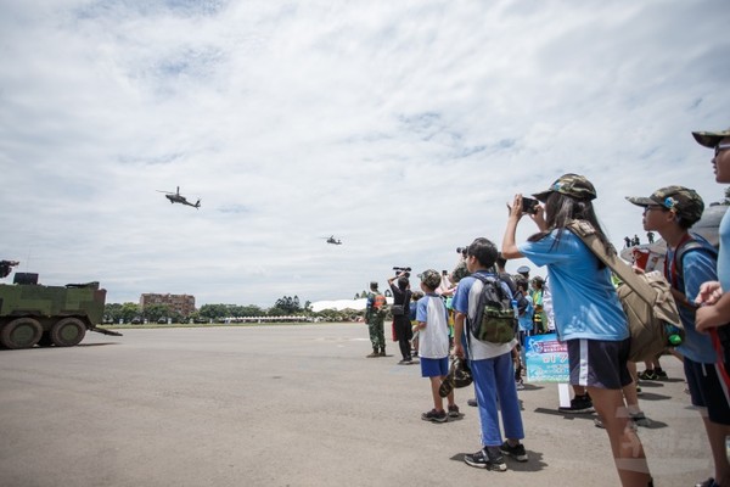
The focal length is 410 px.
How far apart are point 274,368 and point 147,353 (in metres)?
5.99

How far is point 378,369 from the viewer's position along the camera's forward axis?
30.1 feet

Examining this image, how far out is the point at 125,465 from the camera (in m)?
3.62

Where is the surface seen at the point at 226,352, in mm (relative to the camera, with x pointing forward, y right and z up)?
(13516, -4561, -3596)

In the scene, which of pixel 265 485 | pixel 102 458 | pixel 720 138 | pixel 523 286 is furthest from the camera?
pixel 523 286

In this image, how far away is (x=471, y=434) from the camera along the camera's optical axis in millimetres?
4371

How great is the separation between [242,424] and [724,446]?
4.46 metres

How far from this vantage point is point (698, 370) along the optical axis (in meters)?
2.56

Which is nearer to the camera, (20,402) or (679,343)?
(679,343)

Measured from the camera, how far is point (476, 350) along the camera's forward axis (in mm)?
3713

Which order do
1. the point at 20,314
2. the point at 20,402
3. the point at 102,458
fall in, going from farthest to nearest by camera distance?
the point at 20,314 > the point at 20,402 > the point at 102,458

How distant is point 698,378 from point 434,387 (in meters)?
2.84

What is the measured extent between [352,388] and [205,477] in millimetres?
3826

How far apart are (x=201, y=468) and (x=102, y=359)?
998cm

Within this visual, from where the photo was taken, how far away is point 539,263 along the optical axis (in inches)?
108

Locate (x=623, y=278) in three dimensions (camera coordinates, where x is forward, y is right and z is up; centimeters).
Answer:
(242, 153, -21)

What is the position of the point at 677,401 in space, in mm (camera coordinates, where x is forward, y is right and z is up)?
(5562, 4242, -2142)

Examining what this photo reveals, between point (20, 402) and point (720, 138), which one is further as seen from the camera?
point (20, 402)

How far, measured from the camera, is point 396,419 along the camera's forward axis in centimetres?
500

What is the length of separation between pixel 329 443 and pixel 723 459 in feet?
10.2

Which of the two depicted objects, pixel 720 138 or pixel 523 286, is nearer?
pixel 720 138

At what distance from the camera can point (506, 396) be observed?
3.69 m

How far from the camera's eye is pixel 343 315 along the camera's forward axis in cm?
7094
